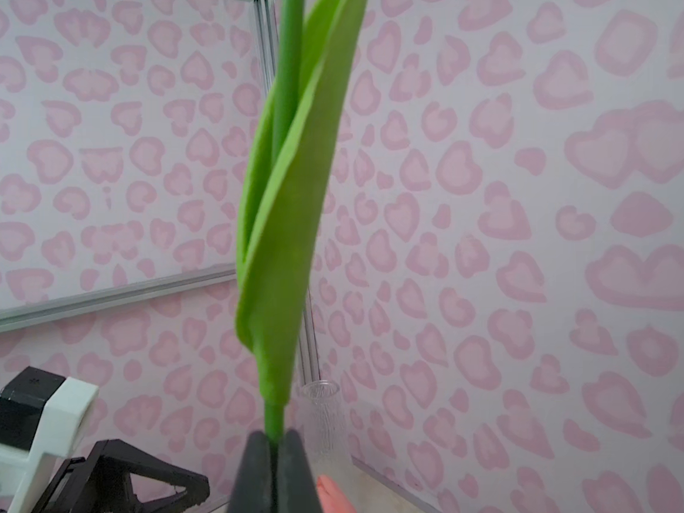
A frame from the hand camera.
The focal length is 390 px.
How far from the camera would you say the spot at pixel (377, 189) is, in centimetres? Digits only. 71.9
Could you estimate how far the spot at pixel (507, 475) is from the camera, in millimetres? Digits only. 623
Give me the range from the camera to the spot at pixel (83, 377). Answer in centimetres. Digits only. 63.8
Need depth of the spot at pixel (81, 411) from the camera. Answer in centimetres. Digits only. 19.5
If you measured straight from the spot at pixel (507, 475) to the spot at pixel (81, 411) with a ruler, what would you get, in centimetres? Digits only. 59.6
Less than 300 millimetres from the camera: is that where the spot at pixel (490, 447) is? Nope
